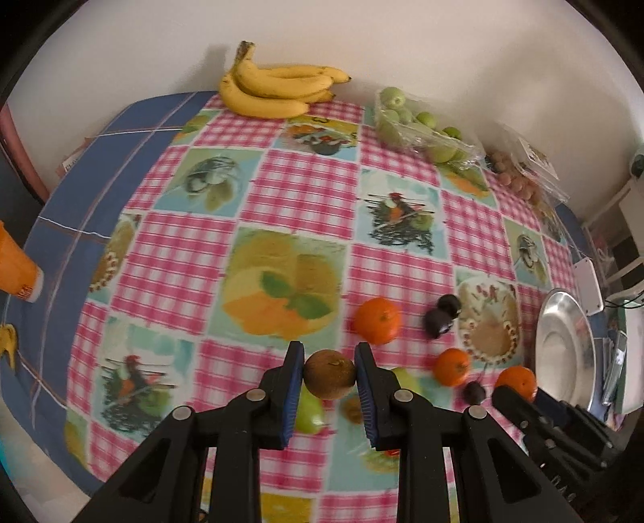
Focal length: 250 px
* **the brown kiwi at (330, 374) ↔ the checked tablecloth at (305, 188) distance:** 22 centimetres.
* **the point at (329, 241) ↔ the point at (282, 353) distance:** 12 centimetres.
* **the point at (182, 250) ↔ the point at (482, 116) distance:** 56 centimetres.
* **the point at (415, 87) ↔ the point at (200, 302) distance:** 48 centimetres.
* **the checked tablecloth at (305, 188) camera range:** 27 centimetres.
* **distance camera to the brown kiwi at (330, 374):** 11 centimetres.
